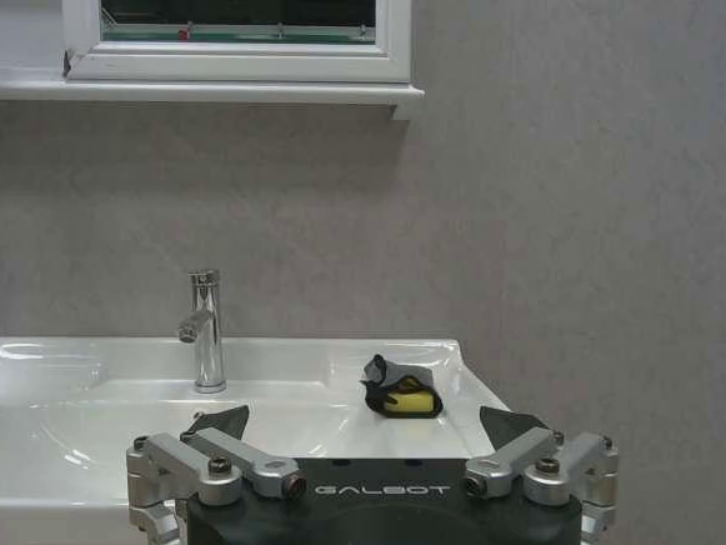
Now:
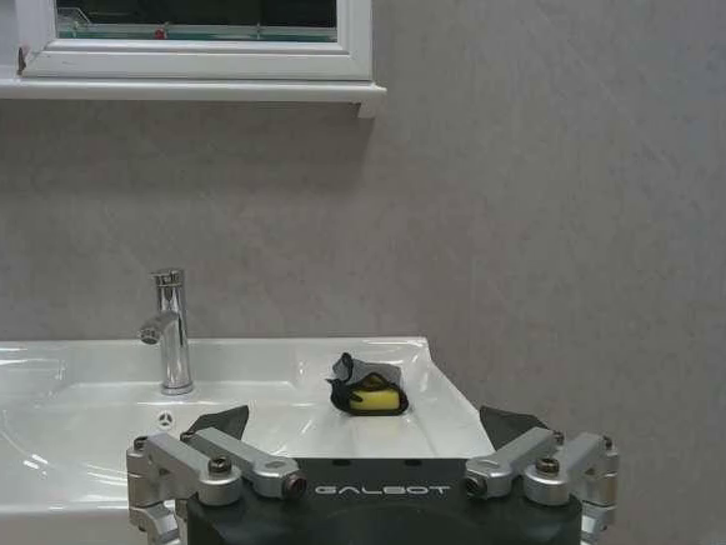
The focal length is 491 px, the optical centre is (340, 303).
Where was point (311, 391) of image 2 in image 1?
[343, 392]
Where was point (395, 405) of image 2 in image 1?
[429, 408]
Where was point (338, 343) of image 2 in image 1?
[370, 344]
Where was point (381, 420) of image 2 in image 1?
[416, 422]
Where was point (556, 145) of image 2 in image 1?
[592, 148]
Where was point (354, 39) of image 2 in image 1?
[392, 41]
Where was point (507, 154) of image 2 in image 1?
[543, 157]
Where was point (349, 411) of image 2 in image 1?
[383, 413]
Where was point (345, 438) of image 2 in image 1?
[379, 439]
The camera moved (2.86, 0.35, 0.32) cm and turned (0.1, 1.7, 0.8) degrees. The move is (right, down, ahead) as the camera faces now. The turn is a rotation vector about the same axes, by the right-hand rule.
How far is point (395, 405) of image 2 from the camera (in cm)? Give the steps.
In image 1: (429, 408)
Lens distortion: small
Corrected for the turn = (429, 408) rotated by (-0.1, -1.7, -0.8) degrees = (416, 407)
Shift in x = 416 - 395 = 21 px
Pixels from centre = 416 - 340 = 76 px
Depth = (focal length * move right - pixels from centre * move ahead) / shift = (491 * 2.86 - 76 * 0.32) / 21 = (1404.26 - 24.32) / 21 = 1379.94 / 21 = 65.7 cm
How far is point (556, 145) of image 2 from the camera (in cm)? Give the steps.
In image 1: (592, 148)
Lens distortion: small
Corrected for the turn = (592, 148) rotated by (-0.1, -1.7, -0.8) degrees = (572, 148)
Shift in x = 572 - 556 = 16 px
Pixels from centre = 572 - 340 = 232 px
Depth = (focal length * move right - pixels from centre * move ahead) / shift = (491 * 2.86 - 232 * 0.32) / 16 = (1404.26 - 74.24) / 16 = 1330.02 / 16 = 83.1 cm
